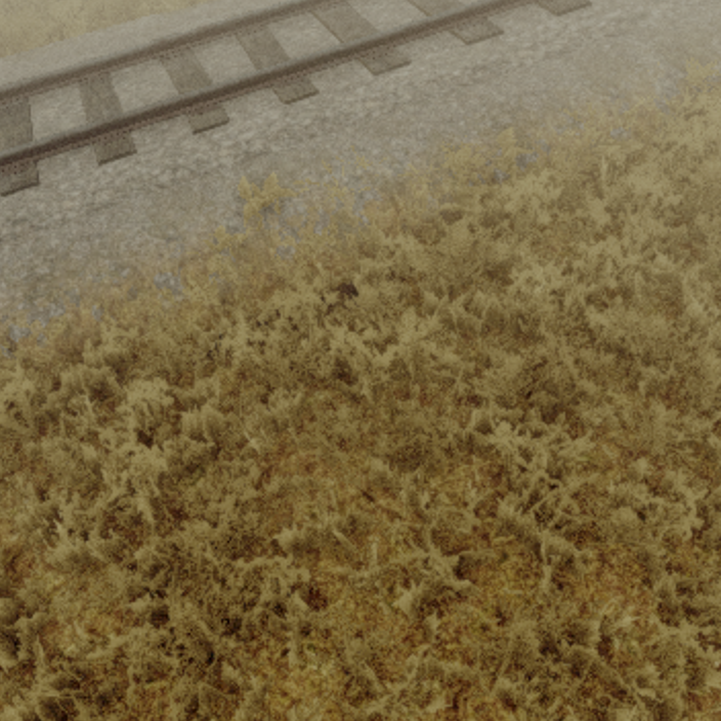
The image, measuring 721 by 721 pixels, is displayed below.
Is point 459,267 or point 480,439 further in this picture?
point 459,267

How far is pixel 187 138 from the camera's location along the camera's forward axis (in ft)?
22.5

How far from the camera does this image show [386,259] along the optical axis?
20.3 ft

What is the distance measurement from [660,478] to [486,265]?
236cm

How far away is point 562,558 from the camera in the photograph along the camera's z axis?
4.71 metres

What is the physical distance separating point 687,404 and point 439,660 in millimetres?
2712

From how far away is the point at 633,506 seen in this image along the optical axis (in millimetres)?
4765

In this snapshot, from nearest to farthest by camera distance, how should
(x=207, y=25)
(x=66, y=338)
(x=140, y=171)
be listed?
(x=66, y=338), (x=140, y=171), (x=207, y=25)

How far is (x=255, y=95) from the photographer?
7281 mm

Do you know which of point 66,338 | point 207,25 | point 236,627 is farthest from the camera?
point 207,25

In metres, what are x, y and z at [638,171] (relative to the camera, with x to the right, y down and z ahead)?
(2.68, -1.88, 6.46)

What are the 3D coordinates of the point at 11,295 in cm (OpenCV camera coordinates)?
(-332, -62, 591)

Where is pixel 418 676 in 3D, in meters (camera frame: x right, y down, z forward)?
(0.33, 1.92, 4.42)

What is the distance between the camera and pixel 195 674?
4481 millimetres

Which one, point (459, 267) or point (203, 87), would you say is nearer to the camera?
point (459, 267)

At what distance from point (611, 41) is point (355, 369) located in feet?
17.4

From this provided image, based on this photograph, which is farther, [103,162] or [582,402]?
[103,162]

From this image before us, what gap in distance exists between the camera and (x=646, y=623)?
4.53 metres

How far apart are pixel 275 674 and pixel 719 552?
2.99 m

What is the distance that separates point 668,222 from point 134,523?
17.9 feet

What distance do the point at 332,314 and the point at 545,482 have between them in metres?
2.20

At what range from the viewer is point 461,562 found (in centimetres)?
471

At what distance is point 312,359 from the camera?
5.29 metres
